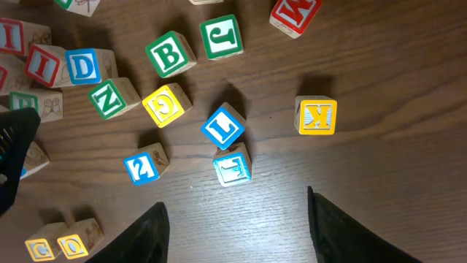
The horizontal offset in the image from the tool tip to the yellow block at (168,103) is 5.7 centimetres to the left.
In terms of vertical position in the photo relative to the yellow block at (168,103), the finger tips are further down.
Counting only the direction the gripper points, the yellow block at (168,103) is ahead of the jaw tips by 13.1 centimetres.
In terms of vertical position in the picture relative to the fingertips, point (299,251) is further down.
